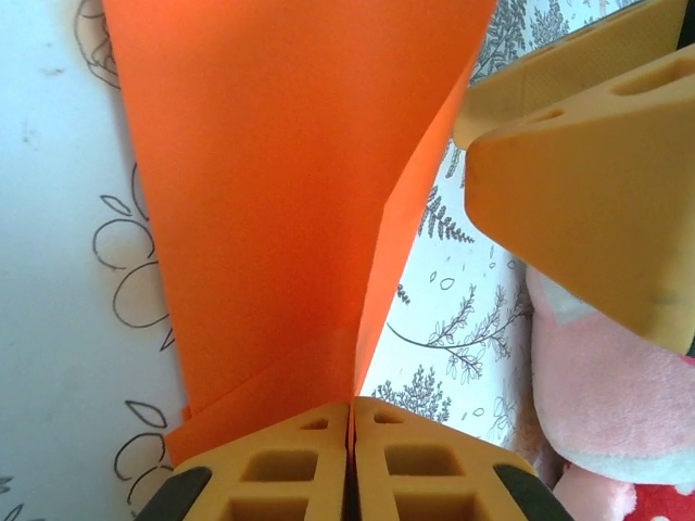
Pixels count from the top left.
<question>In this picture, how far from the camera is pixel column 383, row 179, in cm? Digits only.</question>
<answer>10.0</answer>
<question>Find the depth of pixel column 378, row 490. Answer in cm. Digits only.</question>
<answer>5.8</answer>
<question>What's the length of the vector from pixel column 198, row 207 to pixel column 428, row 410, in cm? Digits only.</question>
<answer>10.4</answer>
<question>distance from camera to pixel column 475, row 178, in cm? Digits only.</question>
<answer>7.4</answer>
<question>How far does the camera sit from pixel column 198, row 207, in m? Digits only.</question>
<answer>0.080</answer>
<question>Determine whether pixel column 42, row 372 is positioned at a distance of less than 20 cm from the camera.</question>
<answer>yes</answer>
